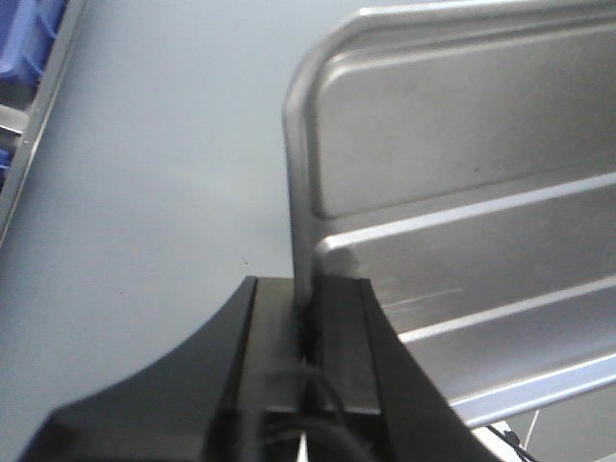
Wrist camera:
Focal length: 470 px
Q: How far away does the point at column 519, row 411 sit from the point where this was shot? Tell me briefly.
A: Roughly 174mm from the viewpoint.
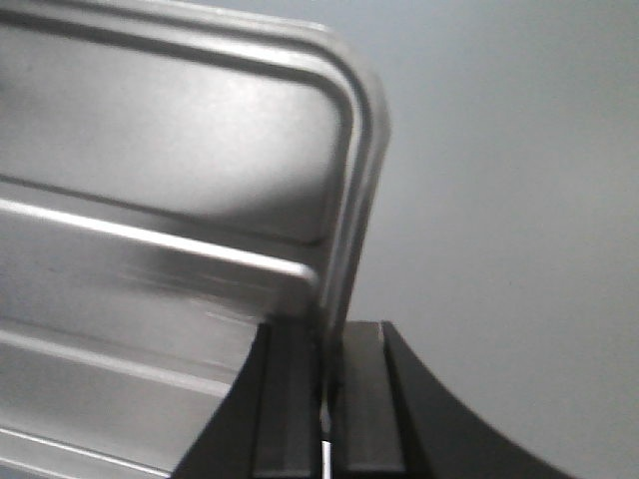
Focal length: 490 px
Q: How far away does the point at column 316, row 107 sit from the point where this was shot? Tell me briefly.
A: Roughly 106mm from the viewpoint.
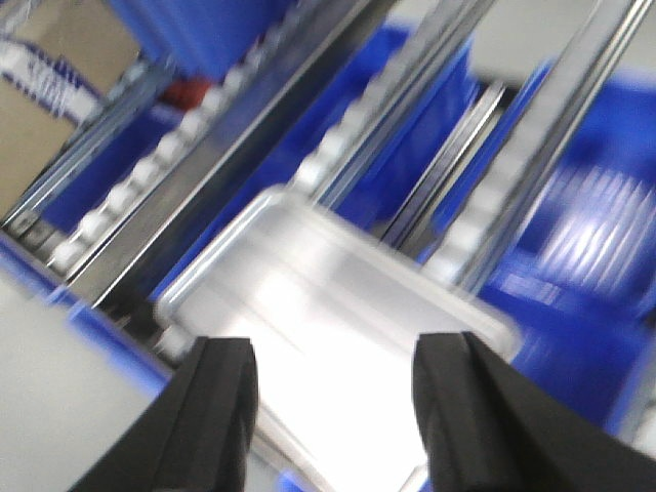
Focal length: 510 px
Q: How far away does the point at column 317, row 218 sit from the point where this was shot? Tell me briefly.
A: Roughly 412mm from the viewpoint.
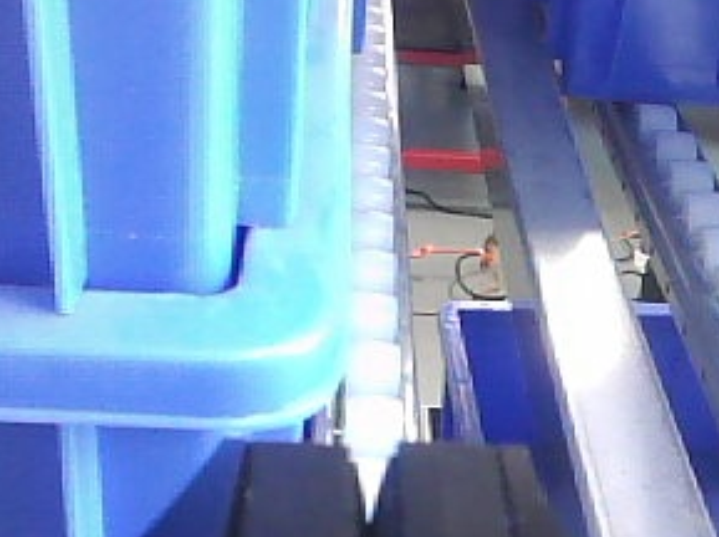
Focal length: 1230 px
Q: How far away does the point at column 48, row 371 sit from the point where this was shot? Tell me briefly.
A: Roughly 204mm from the viewpoint.
